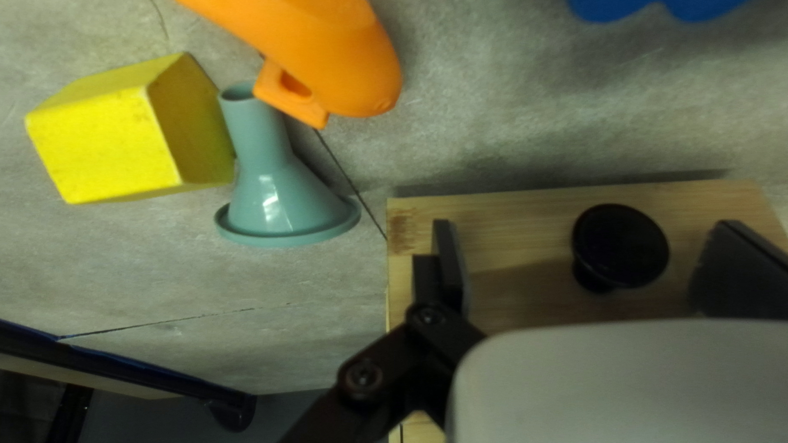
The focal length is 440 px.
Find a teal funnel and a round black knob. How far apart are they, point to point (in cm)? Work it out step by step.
Teal funnel: pixel (271, 184), depth ≈ 14.4 cm
Round black knob: pixel (619, 244), depth ≈ 15.3 cm
Offset across the image ≈ 12.1 cm
Depth offset = 15.3 − 14.4 = 0.9 cm
Total distance = √(offset across the image² + depth offset²) = √(12.1² + 0.9²) = 12.1 cm
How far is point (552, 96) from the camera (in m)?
0.153
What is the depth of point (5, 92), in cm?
14.3
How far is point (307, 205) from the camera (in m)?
0.150
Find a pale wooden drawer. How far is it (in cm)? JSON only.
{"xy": [509, 214], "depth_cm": 17.7}
